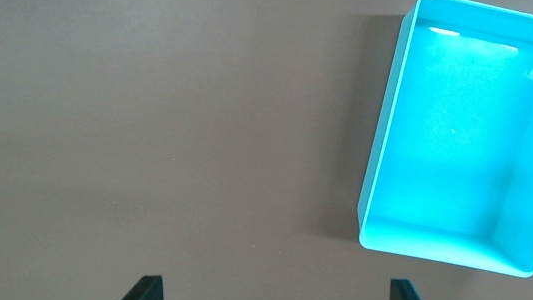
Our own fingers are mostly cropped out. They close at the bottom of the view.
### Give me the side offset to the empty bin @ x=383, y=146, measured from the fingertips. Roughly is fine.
Right by 11 centimetres

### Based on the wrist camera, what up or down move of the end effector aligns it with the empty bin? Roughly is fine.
Up by 2 centimetres

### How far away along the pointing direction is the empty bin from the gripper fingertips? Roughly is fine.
32 centimetres

